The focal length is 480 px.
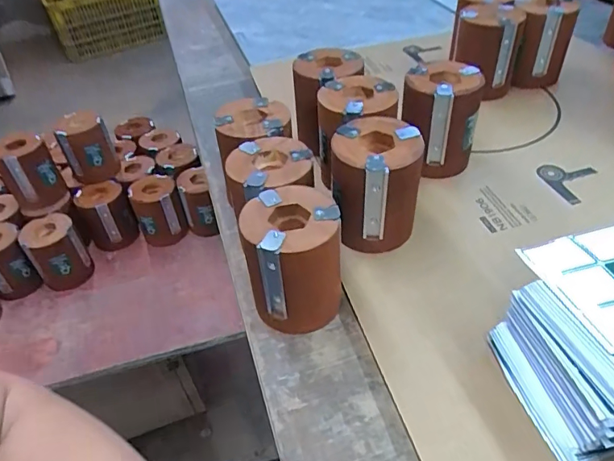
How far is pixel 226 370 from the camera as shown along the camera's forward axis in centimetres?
105.0

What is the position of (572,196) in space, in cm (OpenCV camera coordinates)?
(28.2, -3.6, 50.9)

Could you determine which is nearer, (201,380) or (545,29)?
(545,29)

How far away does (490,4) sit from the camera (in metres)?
0.653

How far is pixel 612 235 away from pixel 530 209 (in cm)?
12.3

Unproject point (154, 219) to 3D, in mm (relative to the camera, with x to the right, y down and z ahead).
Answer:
(-266, -19, 832)

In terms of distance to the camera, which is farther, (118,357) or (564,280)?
(118,357)

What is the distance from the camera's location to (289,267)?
358 millimetres

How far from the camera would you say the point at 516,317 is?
354 millimetres

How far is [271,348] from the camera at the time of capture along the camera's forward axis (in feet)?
1.322

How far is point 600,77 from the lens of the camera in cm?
70.5

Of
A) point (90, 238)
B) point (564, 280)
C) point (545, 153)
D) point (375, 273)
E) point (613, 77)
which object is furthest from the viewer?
point (90, 238)

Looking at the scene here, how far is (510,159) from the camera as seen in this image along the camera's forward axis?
55.7cm

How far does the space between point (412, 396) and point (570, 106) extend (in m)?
0.487

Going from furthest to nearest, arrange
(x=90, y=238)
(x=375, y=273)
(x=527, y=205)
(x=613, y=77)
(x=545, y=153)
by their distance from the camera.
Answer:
(x=90, y=238), (x=613, y=77), (x=545, y=153), (x=527, y=205), (x=375, y=273)

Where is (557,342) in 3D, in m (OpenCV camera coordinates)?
(0.169, 0.076, 0.324)

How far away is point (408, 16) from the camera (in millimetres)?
949

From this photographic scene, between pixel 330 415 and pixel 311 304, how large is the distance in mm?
87

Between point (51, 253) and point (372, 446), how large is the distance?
0.612m

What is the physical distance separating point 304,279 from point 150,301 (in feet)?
1.508

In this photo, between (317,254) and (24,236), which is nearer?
(317,254)

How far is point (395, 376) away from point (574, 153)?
1.200 feet

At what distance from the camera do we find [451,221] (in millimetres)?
480
